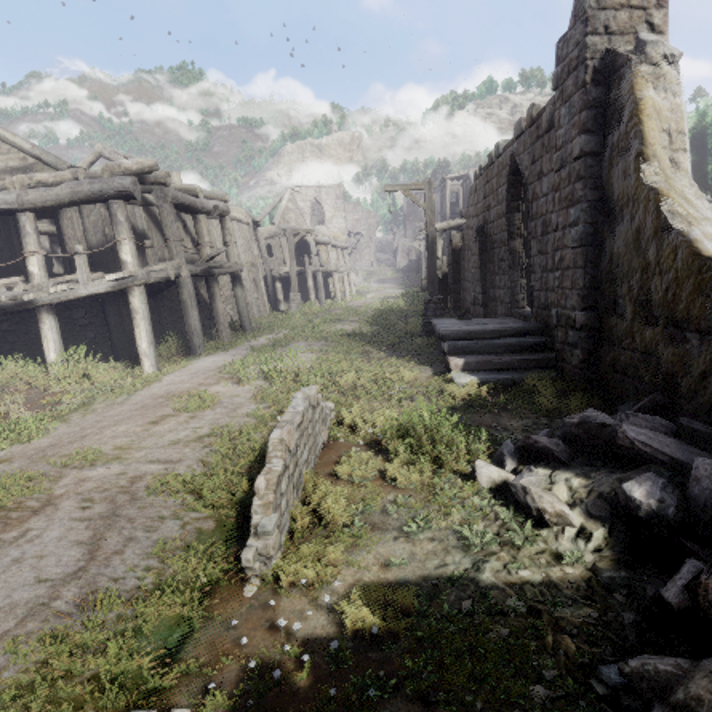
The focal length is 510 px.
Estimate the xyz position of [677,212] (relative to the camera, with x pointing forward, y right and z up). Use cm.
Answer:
(645, 420, 188)

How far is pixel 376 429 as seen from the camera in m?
7.80

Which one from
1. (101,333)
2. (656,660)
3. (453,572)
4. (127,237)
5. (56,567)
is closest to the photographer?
(656,660)

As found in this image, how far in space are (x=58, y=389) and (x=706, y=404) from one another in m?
12.6

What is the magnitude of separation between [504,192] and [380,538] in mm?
11776

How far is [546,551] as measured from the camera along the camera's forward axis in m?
4.70

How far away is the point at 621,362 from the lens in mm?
7717

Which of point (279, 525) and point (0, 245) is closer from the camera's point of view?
point (279, 525)

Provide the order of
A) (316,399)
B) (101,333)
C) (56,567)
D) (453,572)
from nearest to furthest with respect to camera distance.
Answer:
1. (453,572)
2. (56,567)
3. (316,399)
4. (101,333)

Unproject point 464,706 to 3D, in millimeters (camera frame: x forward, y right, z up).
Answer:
(3294, 709, -2259)

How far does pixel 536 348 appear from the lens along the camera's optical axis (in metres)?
11.1

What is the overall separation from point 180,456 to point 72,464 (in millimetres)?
1470

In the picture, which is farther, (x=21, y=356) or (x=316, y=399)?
(x=21, y=356)

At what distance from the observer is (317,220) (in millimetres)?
60724

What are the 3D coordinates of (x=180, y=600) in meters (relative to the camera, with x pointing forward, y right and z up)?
(4.33, -1.44, -2.02)

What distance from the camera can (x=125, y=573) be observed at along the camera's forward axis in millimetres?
4649

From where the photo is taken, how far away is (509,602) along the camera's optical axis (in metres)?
4.11

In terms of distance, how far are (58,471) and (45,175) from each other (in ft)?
33.8

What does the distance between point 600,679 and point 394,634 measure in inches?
57.3

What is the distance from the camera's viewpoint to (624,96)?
7182 millimetres

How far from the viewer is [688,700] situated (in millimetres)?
2833

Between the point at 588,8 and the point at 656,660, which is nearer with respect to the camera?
the point at 656,660

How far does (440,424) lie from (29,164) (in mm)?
15077
